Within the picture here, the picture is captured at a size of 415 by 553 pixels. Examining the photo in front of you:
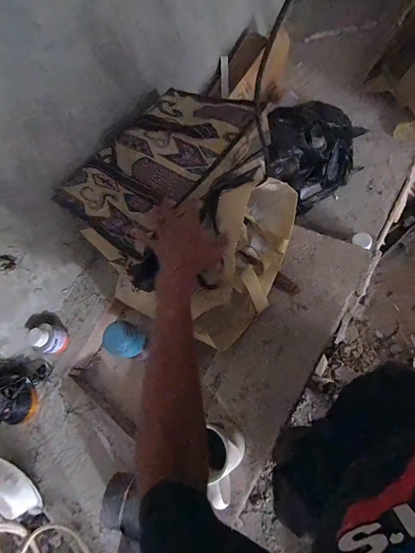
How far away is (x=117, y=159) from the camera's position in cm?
64.2

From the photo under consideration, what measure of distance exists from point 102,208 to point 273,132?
1.522 feet

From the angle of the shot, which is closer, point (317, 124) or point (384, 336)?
point (317, 124)

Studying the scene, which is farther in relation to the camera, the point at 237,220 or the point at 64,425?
the point at 64,425

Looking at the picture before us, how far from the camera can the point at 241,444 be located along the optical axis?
539 millimetres

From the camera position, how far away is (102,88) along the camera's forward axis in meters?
0.684

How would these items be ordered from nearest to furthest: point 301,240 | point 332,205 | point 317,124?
point 301,240, point 317,124, point 332,205

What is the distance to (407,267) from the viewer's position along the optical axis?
1301mm

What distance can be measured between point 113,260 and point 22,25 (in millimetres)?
433

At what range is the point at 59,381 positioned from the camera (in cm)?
73.6

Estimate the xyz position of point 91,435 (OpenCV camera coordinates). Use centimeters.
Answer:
(-24.9, 34.3, 66.3)

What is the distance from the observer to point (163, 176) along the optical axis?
58.8cm

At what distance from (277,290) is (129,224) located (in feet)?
1.027

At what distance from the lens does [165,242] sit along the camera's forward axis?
0.572 metres

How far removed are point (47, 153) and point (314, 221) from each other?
63.9 cm

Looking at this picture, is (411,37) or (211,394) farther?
(411,37)

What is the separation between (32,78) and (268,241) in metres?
0.552

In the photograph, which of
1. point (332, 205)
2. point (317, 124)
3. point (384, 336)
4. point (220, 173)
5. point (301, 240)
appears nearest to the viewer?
point (220, 173)

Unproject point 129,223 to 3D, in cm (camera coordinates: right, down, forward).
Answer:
(-14.2, -9.8, 56.5)

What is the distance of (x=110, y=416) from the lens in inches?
26.93

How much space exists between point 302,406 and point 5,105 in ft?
4.420

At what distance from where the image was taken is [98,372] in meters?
0.754

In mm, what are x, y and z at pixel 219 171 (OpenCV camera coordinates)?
(21, -191, 561)
